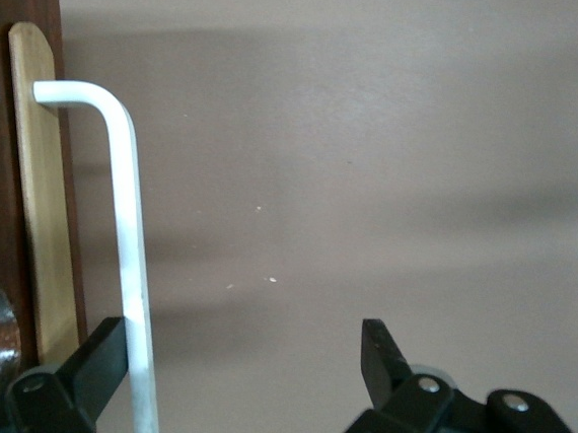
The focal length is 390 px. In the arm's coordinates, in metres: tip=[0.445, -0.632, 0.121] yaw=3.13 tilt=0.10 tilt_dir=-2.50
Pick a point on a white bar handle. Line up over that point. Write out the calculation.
White bar handle: at (52, 93)
Going straight down, the gripper lands at: (244, 272)
Error right in the picture ≈ -0.070 m
Error up in the picture ≈ 0.101 m
Picture right, in the arm's axes = (cos(yaw), sin(yaw)) = (cos(3.13), sin(3.13)) = (-1.000, 0.012)
Picture up, in the arm's axes = (-sin(yaw), cos(yaw)) = (-0.012, -1.000)
Move = error right · picture right + error up · picture up = -0.070 · (-1.000, 0.012) + 0.101 · (-0.012, -1.000) = (0.069, -0.102) m
Goal = tip + move = (0.445, -0.632) + (0.069, -0.102) = (0.514, -0.734) m
Length of the move = √(0.069² + (-0.102)²) = 0.123 m
Lined up before the move (within 0.02 m)? 0.123 ≥ 0.02, so no
